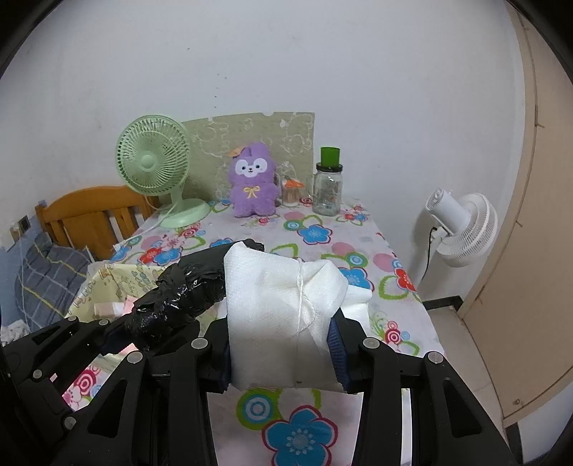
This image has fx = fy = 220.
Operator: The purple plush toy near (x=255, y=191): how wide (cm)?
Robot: About 12.7 centimetres.
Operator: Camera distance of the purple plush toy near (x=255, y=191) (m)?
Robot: The depth is 0.583 metres.
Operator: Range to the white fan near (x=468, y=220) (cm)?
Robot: That's 54.7 centimetres.
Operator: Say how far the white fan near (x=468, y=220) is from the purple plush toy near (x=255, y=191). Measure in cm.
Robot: About 70.1 centimetres.
